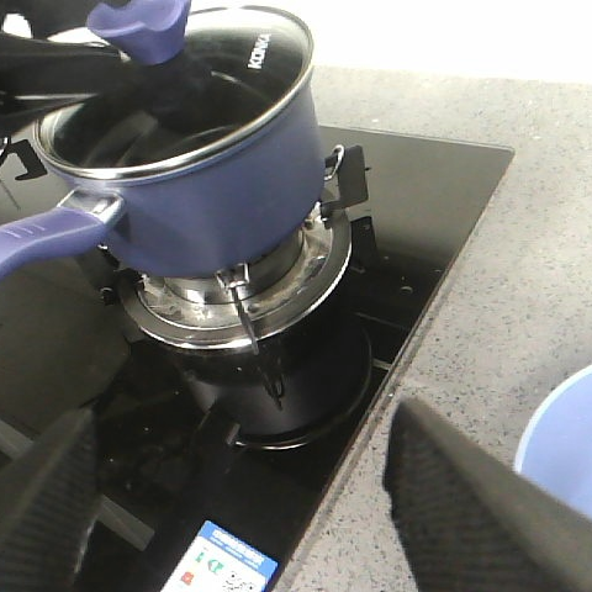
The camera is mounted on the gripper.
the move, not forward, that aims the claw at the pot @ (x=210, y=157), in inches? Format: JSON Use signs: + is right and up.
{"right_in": -0.6, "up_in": 1.0}
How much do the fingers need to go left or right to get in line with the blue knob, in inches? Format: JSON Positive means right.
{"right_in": -1.8}
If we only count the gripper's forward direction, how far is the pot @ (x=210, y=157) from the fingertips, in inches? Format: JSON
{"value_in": 7.7}
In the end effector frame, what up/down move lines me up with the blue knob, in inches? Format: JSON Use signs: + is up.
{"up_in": 3.3}
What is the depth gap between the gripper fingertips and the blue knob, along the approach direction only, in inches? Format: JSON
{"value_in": 8.8}
